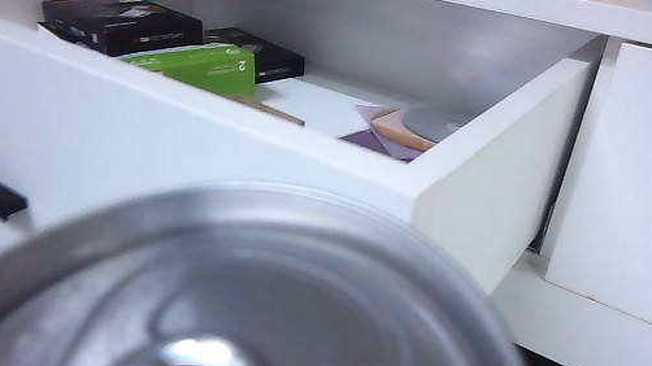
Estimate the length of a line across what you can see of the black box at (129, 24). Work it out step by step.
Real size ~ 14.0 cm
Edges: (49, 30), (198, 19)
Size in the image = sqrt((198 - 49)**2 + (30 - 19)**2) = 149 px
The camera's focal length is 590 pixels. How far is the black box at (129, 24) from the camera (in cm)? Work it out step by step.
Distance from the camera = focal length * real size / size in the image = 590 * 14.0 / 149 = 55.4 cm
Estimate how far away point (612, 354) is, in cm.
46.5
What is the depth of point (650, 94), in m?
0.381
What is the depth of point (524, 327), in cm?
50.1
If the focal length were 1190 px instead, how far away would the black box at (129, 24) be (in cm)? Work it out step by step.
Distance from the camera = focal length * real size / size in the image = 1190 * 14.0 / 149 = 111.8 cm
